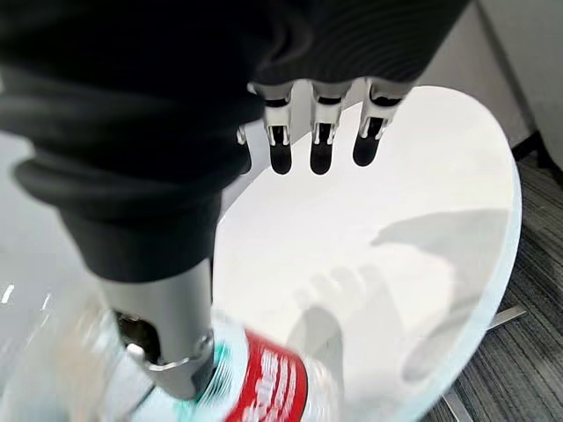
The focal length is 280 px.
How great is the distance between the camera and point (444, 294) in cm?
18.7

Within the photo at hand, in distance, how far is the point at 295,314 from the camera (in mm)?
268

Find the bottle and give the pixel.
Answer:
[263, 387]

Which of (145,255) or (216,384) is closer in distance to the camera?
(145,255)

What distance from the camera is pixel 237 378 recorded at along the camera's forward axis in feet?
0.42

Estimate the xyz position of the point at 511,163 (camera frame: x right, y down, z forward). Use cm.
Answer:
(18.6, -4.7, 21.4)

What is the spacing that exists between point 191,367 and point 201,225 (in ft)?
0.22

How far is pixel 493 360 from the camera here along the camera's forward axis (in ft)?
2.05

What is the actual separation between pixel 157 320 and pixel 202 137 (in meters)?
0.08

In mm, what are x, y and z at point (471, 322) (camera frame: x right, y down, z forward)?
(121, 59, 168)

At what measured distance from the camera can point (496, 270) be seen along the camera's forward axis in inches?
6.95

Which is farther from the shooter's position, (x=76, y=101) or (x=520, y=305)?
(x=520, y=305)

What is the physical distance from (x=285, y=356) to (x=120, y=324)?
103 millimetres

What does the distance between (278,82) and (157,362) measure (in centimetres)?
10.1

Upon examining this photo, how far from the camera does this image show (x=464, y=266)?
0.19 meters

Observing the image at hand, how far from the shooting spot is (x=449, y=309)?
17.9cm

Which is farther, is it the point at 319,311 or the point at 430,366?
the point at 319,311

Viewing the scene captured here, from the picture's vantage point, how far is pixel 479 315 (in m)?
0.17
